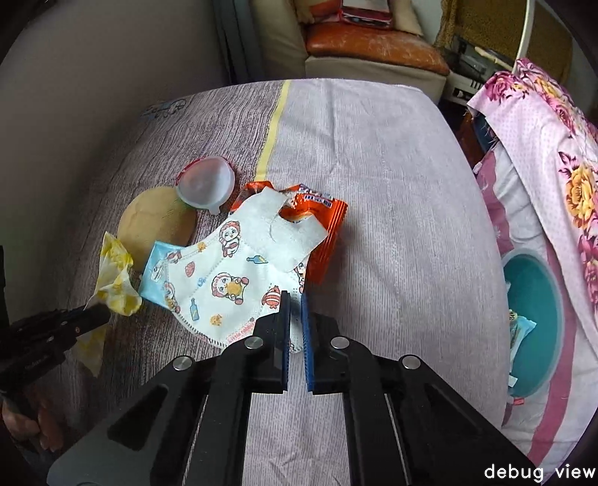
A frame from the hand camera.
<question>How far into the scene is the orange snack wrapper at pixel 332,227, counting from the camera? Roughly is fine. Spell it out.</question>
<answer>seventeen centimetres</answer>
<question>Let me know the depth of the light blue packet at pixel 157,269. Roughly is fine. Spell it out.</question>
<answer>fifteen centimetres</answer>
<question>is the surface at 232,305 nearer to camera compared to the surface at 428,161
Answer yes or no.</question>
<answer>yes</answer>
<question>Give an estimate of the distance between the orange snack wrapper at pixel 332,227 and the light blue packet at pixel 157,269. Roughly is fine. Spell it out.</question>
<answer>fourteen centimetres</answer>
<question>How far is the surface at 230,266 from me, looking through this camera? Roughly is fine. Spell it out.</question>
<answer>fourteen centimetres</answer>
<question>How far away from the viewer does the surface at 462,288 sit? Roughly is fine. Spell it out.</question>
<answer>sixteen centimetres</answer>
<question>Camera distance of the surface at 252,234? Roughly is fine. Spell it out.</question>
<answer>fifteen centimetres</answer>
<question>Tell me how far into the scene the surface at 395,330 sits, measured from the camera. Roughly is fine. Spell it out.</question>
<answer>fifteen centimetres</answer>
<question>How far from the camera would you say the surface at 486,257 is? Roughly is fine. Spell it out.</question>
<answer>seventeen centimetres</answer>
